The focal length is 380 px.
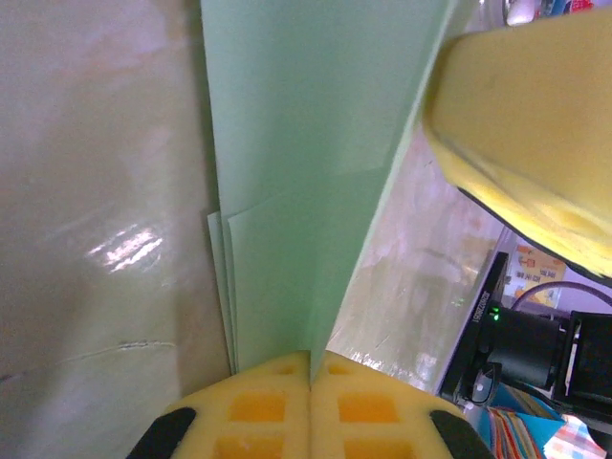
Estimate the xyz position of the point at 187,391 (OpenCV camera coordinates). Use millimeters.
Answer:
(-22, 31, 70)

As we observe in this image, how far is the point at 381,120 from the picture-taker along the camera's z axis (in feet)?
0.20

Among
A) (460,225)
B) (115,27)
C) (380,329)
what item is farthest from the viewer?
(460,225)

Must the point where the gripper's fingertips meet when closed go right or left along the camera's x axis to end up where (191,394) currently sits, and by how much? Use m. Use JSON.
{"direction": "left", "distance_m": 0.023}

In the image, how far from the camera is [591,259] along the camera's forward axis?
0.07 metres

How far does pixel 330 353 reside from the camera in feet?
0.29

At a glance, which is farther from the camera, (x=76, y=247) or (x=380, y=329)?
(x=380, y=329)

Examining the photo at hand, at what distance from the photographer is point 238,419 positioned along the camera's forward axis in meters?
0.07

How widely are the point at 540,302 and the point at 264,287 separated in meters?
0.53

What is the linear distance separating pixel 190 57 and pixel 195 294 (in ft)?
0.13

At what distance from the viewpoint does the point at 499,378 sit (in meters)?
0.32

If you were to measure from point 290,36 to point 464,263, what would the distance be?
0.802 ft

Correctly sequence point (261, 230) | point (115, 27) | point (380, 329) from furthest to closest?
point (380, 329)
point (261, 230)
point (115, 27)

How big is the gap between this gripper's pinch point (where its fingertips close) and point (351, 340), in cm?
3.8

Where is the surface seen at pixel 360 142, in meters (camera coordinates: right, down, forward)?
(0.009, -0.015, 0.063)

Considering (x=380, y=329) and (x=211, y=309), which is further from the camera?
(x=380, y=329)

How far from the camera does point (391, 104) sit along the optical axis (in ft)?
0.20

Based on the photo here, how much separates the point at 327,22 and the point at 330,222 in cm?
3.3

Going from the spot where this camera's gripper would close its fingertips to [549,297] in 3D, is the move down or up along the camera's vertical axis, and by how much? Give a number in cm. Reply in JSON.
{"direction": "down", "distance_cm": 5.9}

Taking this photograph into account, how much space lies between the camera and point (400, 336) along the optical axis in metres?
0.17

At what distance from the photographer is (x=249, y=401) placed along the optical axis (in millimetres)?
70

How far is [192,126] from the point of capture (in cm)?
6.0

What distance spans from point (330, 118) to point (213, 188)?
0.02 m

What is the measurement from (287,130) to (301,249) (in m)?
0.02

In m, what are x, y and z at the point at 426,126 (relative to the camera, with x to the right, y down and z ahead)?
(0.019, -0.016, 0.060)

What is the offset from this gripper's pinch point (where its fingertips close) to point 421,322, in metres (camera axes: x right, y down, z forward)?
(0.061, 0.020, 0.106)

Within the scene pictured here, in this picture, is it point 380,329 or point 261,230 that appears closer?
point 261,230
